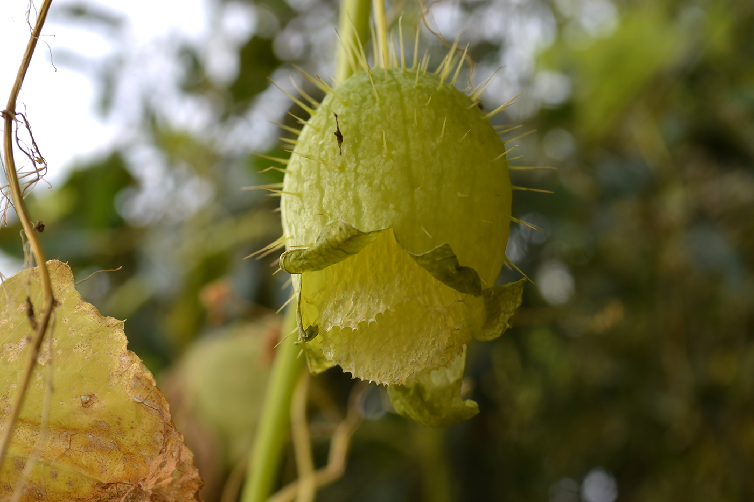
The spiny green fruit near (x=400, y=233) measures 32 mm across.
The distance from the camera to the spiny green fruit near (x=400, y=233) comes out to 127 mm.
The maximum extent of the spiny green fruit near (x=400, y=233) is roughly 50 mm.
